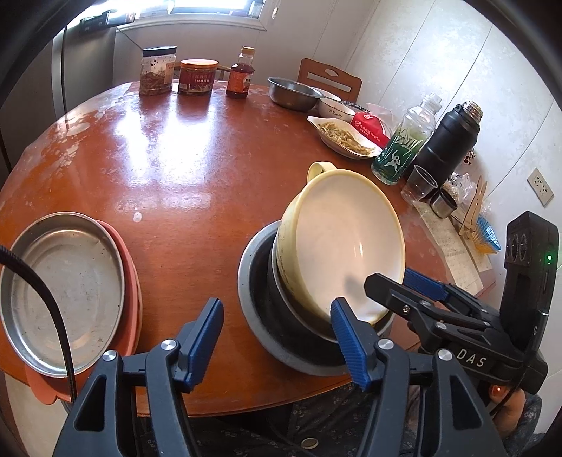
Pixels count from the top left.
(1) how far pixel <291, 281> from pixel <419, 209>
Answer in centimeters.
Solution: 43.8 cm
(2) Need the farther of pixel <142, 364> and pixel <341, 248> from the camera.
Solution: Pixel <341, 248>
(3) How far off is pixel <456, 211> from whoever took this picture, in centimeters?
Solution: 51.1 cm
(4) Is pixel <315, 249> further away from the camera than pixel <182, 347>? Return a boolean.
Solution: True
